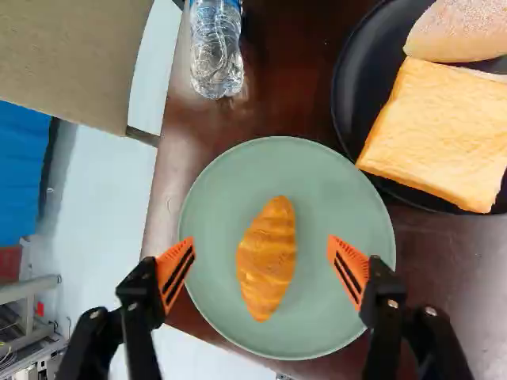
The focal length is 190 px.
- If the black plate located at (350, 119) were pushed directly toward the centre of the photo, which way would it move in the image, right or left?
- left
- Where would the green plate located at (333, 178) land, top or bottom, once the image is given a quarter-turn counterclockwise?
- top
